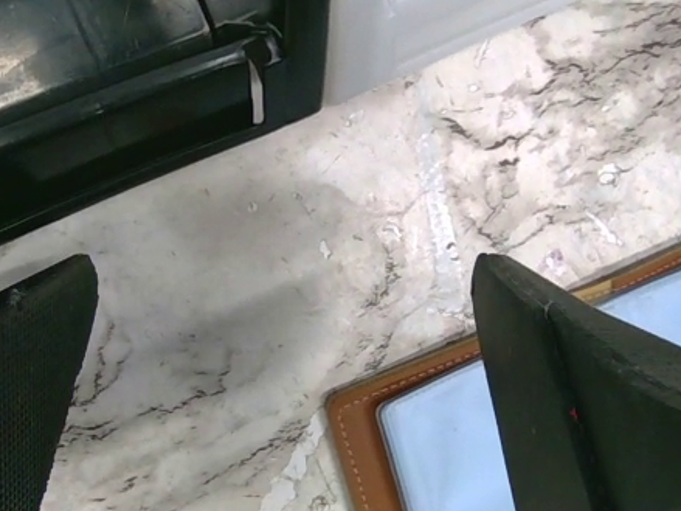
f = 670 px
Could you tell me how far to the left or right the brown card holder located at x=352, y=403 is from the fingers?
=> right by 0.017 m
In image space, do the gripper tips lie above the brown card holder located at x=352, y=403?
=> yes
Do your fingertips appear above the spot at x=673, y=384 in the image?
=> yes
